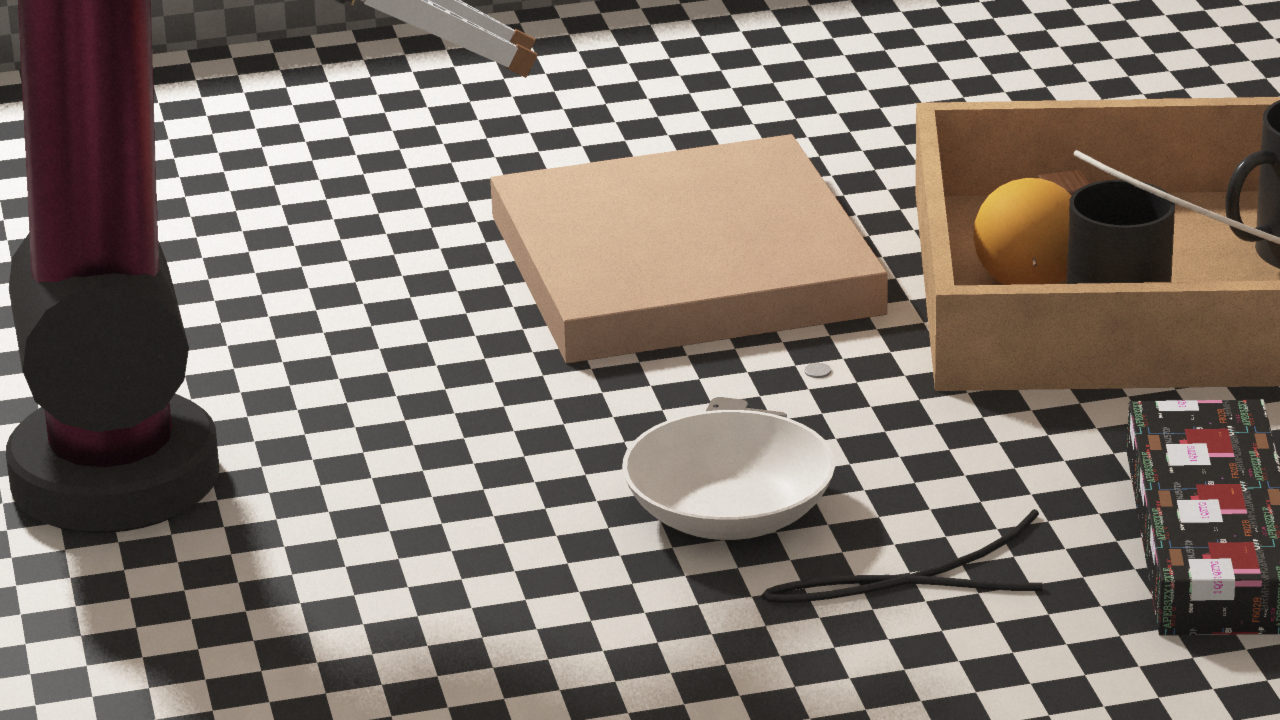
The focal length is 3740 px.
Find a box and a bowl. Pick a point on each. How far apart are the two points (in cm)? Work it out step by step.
Box: pixel (685, 248), depth ~ 268.1 cm
Bowl: pixel (728, 472), depth ~ 246.6 cm
Gap in the image plane ~ 15.6 cm
Depth gap = 268.1 - 246.6 = 21.5 cm
Straight-line distance = sqrt(gap in the image plane**2 + depth gap**2) = sqrt(15.6**2 + 21.5**2) = 26.6 cm
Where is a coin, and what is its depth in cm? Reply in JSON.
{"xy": [817, 370], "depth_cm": 258.9}
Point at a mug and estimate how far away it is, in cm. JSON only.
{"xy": [1265, 190], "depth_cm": 268.5}
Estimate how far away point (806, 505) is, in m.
2.377
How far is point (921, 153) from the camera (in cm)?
271.5
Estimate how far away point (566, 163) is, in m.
2.884
